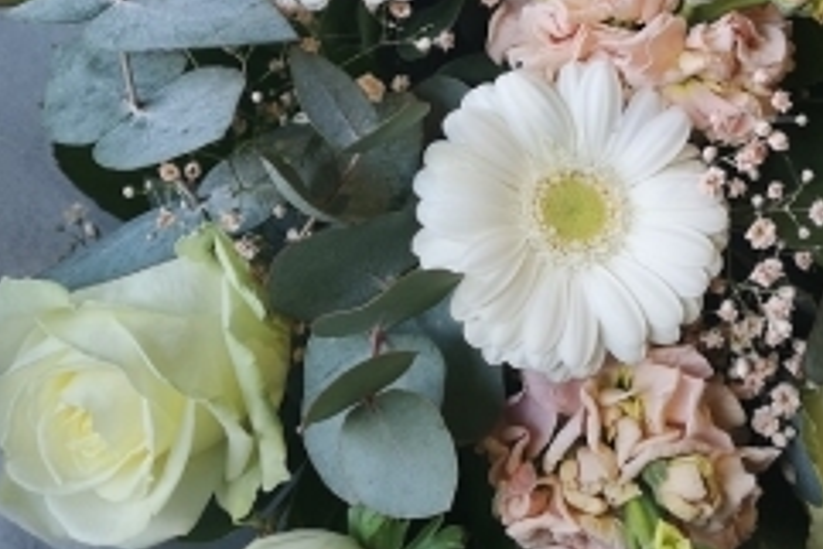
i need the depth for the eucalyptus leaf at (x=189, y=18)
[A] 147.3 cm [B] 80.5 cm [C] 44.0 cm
B
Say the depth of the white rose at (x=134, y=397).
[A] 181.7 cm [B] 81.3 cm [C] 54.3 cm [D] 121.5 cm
B
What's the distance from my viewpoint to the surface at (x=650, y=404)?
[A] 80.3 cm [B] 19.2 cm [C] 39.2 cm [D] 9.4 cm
A
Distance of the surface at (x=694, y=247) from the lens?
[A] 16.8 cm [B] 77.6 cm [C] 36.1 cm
B
